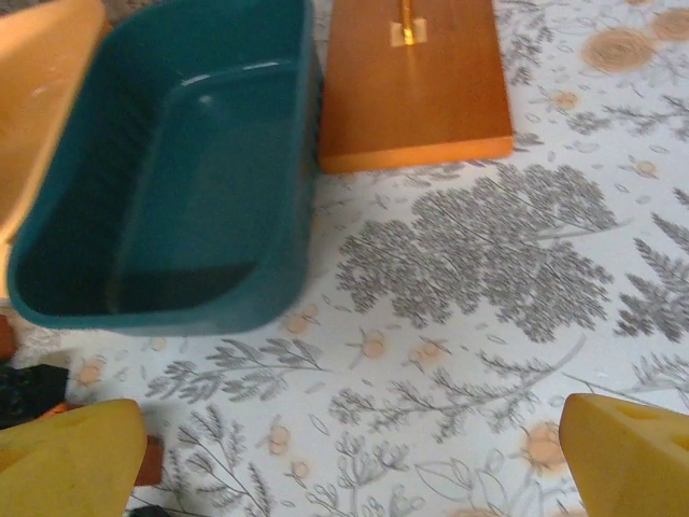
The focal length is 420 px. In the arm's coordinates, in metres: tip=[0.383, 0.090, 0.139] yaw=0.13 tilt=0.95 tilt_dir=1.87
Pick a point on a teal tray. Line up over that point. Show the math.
Teal tray: pixel (162, 183)
Spot straight below the gripper: (413, 450)
Offset right in the image ≈ -0.166 m
Offset up in the image ≈ 0.184 m
Image right, in the arm's axes = (cos(yaw), sin(yaw)) = (cos(0.13), sin(0.13)) = (0.992, 0.130)
Image up, in the arm's axes = (-sin(yaw), cos(yaw)) = (-0.130, 0.992)
Move = offset right × image right + offset up × image up = -0.166 × (0.992, 0.130) + 0.184 × (-0.130, 0.992) = (-0.189, 0.161) m
New position = tip + move = (0.383, 0.090) + (-0.189, 0.161) = (0.194, 0.251) m
Distance to move = √((-0.189)² + 0.161²) = 0.248 m
Lined up before moving (within 0.02 m)? 0.248 ≥ 0.02, so no
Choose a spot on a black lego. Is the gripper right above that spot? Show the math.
Black lego: pixel (27, 388)
Spot straight below the gripper: (413, 450)
Offset right in the image ≈ -0.219 m
Offset up in the image ≈ 0.039 m
Image right, in the arm's axes = (cos(yaw), sin(yaw)) = (cos(0.13), sin(0.13)) = (0.992, 0.130)
Image up, in the arm's axes = (-sin(yaw), cos(yaw)) = (-0.130, 0.992)
Move = offset right × image right + offset up × image up = -0.219 × (0.992, 0.130) + 0.039 × (-0.130, 0.992) = (-0.222, 0.010) m
New position = tip + move = (0.383, 0.090) + (-0.222, 0.010) = (0.161, 0.100) m
Distance to move = √((-0.222)² + 0.010²) = 0.222 m
Lined up (within 0.02 m)? 0.222 ≥ 0.02, so no
